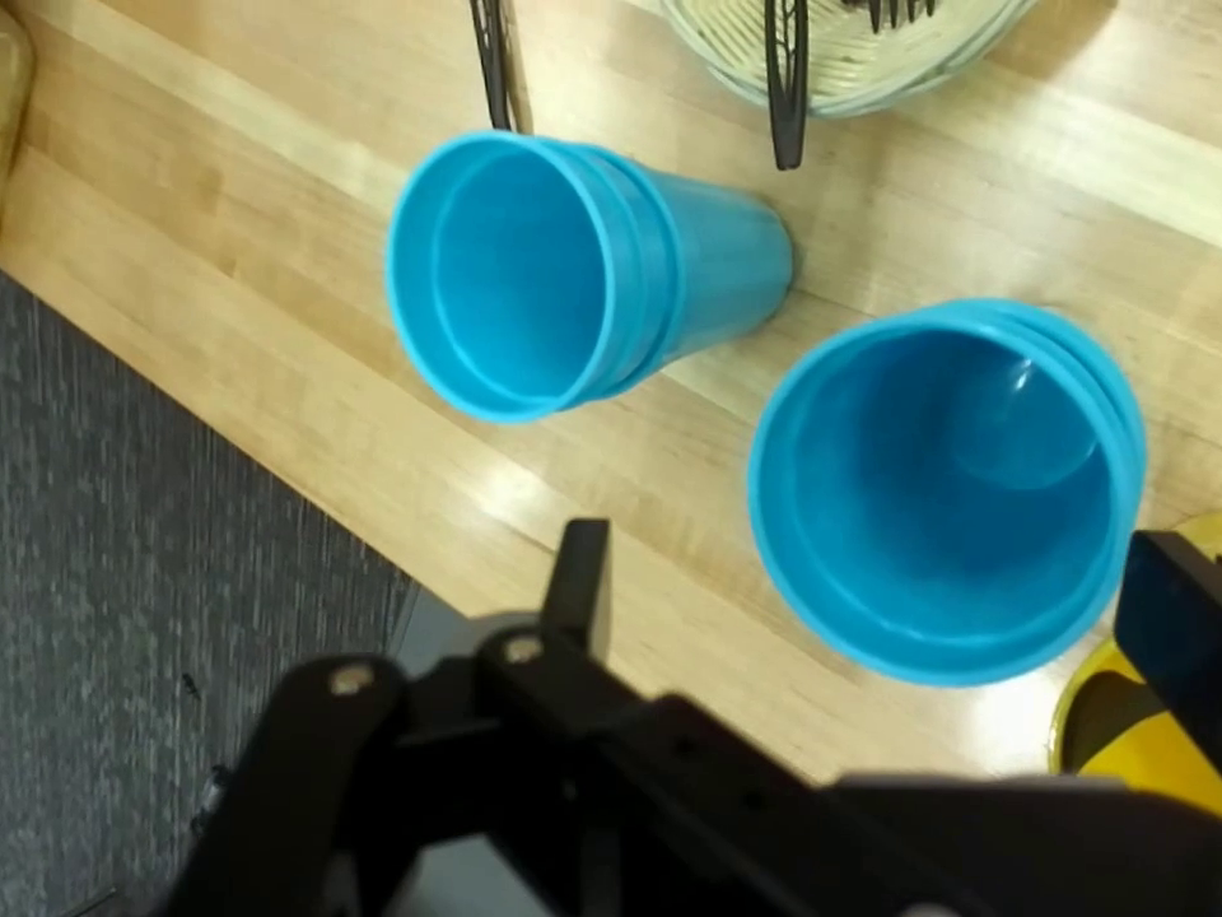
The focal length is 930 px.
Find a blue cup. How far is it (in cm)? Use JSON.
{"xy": [948, 456], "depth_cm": 32.2}
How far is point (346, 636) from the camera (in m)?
2.171
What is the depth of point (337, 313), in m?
0.492
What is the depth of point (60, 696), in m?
2.867
